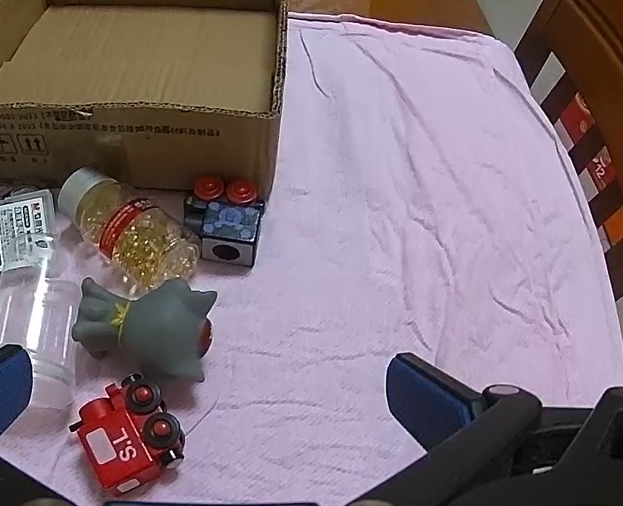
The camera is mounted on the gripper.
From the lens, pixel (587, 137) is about fifty-six centimetres away.
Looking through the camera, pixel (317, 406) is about thirty centimetres away.
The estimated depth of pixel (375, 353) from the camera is thirty-three centimetres.
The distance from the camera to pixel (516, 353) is thirty-four centimetres.
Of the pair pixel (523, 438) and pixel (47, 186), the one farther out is pixel (47, 186).
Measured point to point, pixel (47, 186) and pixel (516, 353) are thirty-four centimetres apart.
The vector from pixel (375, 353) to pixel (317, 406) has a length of five centimetres.
